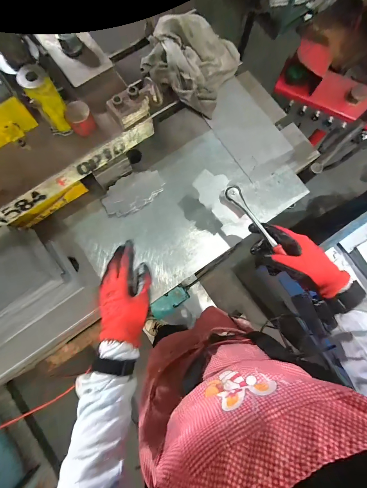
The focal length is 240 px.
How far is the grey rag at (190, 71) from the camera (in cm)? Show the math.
Edge pixels: (155, 27), (233, 76)
Real size ≈ 21.6 cm
Size in the image = √((233 - 155)² + (76 - 27)²) = 92 px
Distance from the camera = focal length × real size / size in the image = 240 × 21.6 / 92 = 56.3 cm
